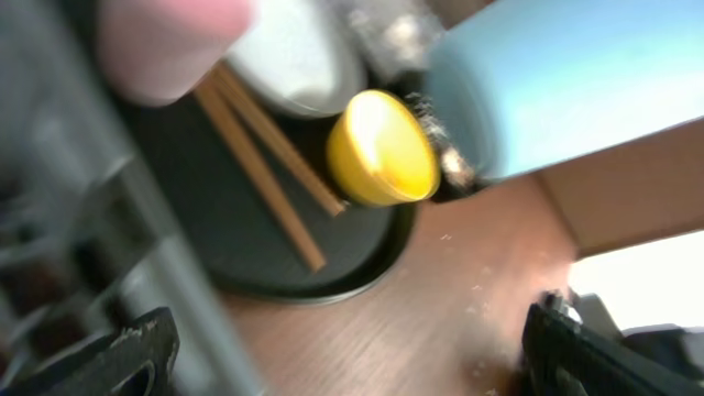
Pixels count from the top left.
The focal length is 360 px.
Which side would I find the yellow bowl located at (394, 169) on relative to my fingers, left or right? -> Right.
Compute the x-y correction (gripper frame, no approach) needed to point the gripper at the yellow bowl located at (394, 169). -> 4.6 cm to the right; 7.5 cm down.
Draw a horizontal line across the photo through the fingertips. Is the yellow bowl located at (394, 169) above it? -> Yes.
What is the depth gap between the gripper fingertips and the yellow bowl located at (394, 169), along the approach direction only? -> ~30.4 cm.
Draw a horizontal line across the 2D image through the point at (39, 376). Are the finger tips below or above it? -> Above.
